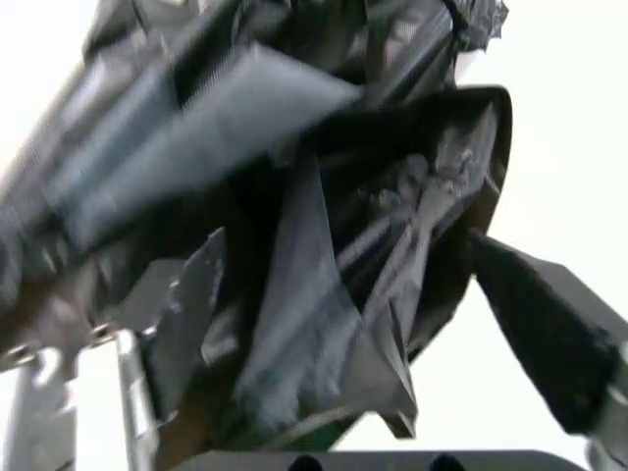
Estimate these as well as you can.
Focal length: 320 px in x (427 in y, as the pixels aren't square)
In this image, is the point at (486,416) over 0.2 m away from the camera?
yes

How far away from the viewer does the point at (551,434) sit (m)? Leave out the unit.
0.319

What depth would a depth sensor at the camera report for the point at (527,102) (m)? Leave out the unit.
0.290

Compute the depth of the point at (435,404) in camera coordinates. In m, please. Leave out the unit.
0.323

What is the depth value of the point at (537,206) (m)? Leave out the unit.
0.298

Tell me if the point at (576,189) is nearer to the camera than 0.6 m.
yes

